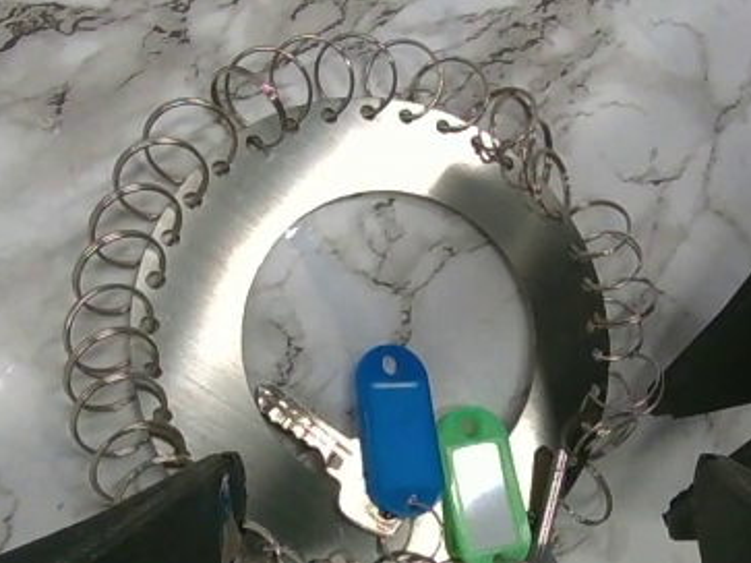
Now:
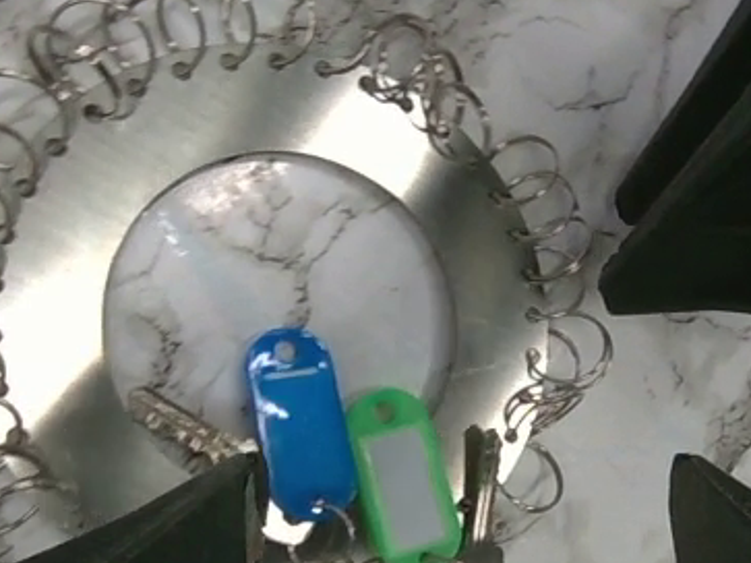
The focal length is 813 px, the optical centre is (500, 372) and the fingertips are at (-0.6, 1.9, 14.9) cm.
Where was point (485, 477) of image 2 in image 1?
[551, 492]
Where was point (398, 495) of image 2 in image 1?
[478, 500]
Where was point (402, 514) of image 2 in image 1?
[480, 517]
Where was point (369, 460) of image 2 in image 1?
[455, 467]
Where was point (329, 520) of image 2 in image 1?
[415, 518]
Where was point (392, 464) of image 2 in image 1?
[473, 472]
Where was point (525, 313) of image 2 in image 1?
[590, 352]
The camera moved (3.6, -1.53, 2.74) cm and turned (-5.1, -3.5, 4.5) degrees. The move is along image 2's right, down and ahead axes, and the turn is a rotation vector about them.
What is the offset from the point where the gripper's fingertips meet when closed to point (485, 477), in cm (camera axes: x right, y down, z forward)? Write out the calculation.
Same point in image 1: (551, 492)
Lens distortion: small
With the camera's turn undone = (551, 492) rotated by (5.1, 3.5, -4.5) degrees = (607, 413)
Shift in x = 607 - 485 = 122 px
Pixels from centre = 607 - 500 = 107 px
Depth = (focal length · move right - pixels from centre · move ahead) / shift = (813 · 3.6 - 107 · 2.74) / 122 = (2926.8 - 293.18) / 122 = 2633.62 / 122 = 21.6 cm
Right of the camera = (x - centre x) · depth / focal length = (485 - 500) · 21.6 / 813 = -0.4 cm
Down from the camera = (y - centre y) · depth / focal length = (477 - 372) · 21.6 / 813 = 2.8 cm
From the fingertips = (right, down, depth) - fingertips = (-0.4, 2.8, 21.6) - (-0.6, 1.9, 14.9) = (0.2, 0.9, 6.7) cm
Would closing now pinch that exact spot? no
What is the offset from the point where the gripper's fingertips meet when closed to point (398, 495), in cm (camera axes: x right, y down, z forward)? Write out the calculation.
Same point in image 1: (478, 500)
Lens distortion: small
With the camera's turn undone = (478, 500) rotated by (5.1, 3.5, -4.5) degrees = (535, 426)
Shift in x = 535 - 398 = 137 px
Pixels from centre = 535 - 500 = 35 px
Depth = (focal length · move right - pixels from centre · move ahead) / shift = (813 · 3.6 - 35 · 2.74) / 137 = (2926.8 - 95.9) / 137 = 2830.9 / 137 = 20.7 cm
Right of the camera = (x - centre x) · depth / focal length = (398 - 500) · 20.7 / 813 = -2.6 cm
Down from the camera = (y - centre y) · depth / focal length = (495 - 372) · 20.7 / 813 = 3.1 cm
From the fingertips = (right, down, depth) - fingertips = (-2.6, 3.1, 20.7) - (-0.6, 1.9, 14.9) = (-2.0, 1.2, 5.8) cm
Would closing now pinch that exact spot? no
